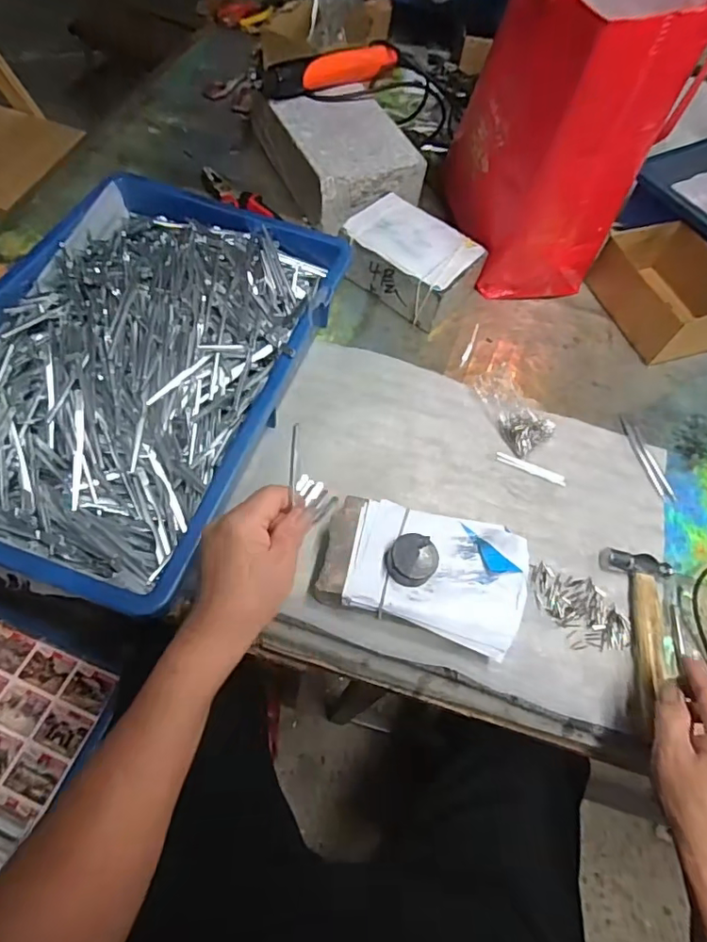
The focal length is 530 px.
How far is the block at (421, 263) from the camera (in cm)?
63.1
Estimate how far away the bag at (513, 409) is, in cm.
55.7
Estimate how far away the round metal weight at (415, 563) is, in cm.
42.5
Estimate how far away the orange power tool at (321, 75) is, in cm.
68.1
